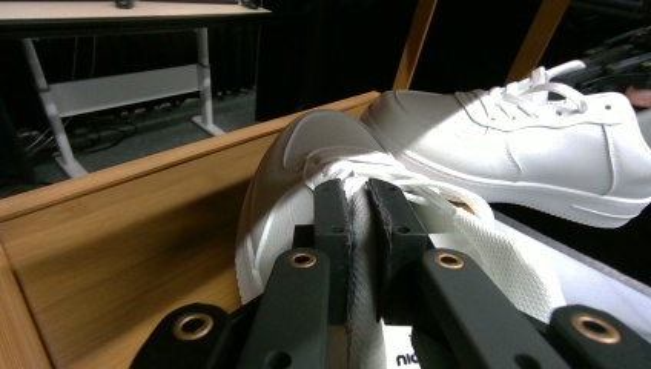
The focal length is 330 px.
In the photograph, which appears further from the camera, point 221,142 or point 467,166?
point 221,142

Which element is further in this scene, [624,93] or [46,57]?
[46,57]

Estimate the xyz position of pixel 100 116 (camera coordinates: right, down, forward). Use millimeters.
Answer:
(-1393, -424, 2046)

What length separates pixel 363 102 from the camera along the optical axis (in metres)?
0.459

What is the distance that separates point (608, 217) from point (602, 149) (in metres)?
0.060

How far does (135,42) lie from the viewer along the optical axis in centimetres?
165.0

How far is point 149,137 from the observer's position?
1.995m

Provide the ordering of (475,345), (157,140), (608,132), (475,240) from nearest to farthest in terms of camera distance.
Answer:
(475,345), (475,240), (608,132), (157,140)

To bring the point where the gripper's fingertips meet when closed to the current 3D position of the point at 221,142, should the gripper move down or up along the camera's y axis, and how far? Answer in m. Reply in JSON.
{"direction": "up", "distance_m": 0.049}

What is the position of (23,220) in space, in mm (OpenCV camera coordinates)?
(-198, 24, 217)

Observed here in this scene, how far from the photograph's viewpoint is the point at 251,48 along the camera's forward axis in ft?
8.129

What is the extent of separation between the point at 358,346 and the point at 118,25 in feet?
4.110

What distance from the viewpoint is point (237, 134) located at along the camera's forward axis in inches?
13.29

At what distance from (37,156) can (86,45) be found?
65.0 cm

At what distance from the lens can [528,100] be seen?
0.268m

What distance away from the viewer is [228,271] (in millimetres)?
209

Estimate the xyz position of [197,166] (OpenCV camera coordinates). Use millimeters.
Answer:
(-112, -16, 290)

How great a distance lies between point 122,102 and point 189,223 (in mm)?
1736

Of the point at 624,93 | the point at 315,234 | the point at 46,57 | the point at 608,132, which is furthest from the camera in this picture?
the point at 46,57

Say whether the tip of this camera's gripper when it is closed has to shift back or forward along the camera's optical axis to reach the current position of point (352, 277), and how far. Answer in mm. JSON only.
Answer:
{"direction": "back", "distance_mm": 27}

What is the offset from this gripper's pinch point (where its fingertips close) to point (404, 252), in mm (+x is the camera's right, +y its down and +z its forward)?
(9, 9, -35)

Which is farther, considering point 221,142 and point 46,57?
point 46,57

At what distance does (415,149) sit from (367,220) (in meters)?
0.178

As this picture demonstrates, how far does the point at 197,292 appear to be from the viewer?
0.194 m

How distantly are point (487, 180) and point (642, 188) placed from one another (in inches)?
4.30

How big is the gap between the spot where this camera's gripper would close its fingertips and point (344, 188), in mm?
10

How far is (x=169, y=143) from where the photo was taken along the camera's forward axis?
1.977 meters
